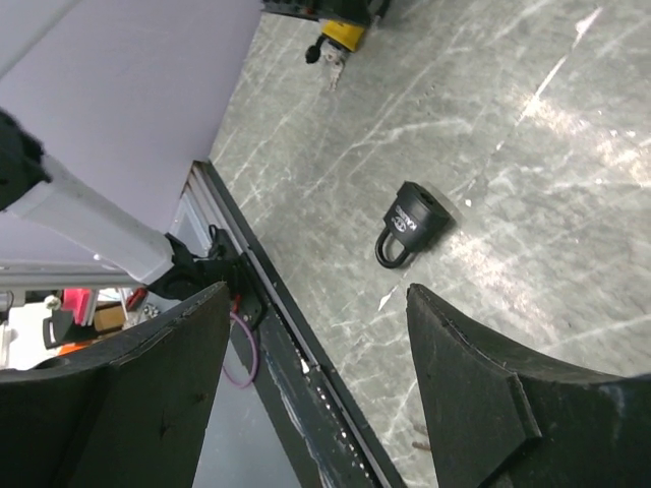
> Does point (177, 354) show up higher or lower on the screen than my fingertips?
Lower.
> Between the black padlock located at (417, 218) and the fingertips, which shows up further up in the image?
The black padlock located at (417, 218).
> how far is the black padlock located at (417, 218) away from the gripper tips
Roughly 24.7 centimetres.
